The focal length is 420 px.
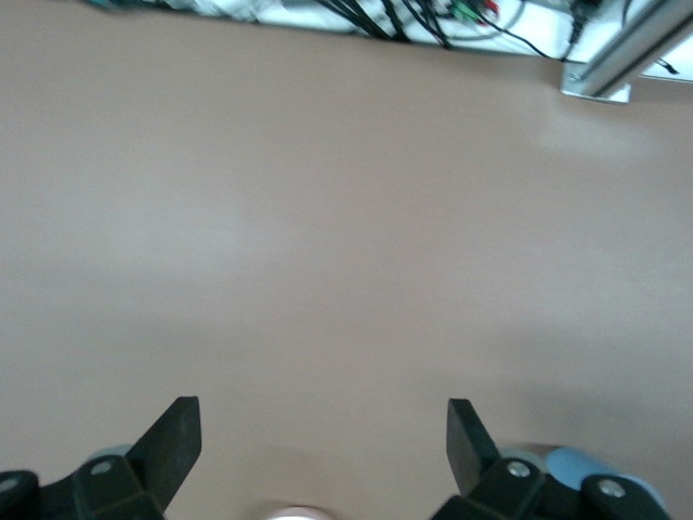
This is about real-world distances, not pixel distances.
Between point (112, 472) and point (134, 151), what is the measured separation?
0.528 meters

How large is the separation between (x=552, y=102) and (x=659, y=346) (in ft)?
1.055

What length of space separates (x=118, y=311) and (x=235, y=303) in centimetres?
15.4

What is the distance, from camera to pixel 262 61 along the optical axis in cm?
53.6

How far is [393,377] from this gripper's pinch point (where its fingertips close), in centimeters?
36.4

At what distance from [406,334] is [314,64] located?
1.179 feet

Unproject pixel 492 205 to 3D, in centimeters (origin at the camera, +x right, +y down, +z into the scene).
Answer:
(17.4, -7.3, 51.3)

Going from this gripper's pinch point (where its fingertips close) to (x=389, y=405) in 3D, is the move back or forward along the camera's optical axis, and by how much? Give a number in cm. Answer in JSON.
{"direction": "forward", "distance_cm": 35.0}

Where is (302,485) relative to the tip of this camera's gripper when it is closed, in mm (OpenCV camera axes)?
(-48, 212, 353)

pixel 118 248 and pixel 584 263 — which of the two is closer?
pixel 584 263

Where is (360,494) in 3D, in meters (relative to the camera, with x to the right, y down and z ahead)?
(0.012, 0.282, 0.513)

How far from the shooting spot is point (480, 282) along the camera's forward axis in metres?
0.512

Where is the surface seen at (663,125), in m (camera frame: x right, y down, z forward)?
(0.380, -0.169, 0.504)

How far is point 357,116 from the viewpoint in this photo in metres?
0.527

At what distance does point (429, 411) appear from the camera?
1.676ft

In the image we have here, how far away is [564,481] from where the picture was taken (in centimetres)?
44.9

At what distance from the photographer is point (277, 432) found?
52.1 cm

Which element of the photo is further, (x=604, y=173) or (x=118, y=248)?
(x=118, y=248)

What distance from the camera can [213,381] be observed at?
1.730 ft

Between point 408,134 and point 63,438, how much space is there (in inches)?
23.11

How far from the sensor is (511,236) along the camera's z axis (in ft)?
1.676

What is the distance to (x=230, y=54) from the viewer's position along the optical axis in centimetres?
53.9

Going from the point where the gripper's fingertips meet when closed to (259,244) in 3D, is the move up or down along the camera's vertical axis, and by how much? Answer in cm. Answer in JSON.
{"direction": "up", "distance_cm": 8.8}

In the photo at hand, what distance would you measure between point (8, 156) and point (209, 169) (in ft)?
0.901
